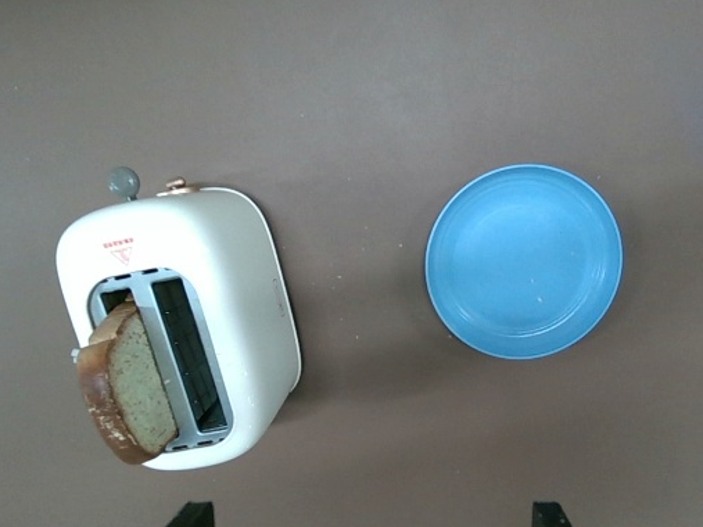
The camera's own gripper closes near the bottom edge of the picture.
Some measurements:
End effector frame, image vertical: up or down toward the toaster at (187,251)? up
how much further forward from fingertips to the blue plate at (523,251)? approx. 39.6 cm
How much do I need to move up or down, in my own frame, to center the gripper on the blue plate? up: 8.7 cm
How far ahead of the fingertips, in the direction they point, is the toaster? approx. 24.4 cm
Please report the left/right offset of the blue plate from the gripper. right: 12.7 cm
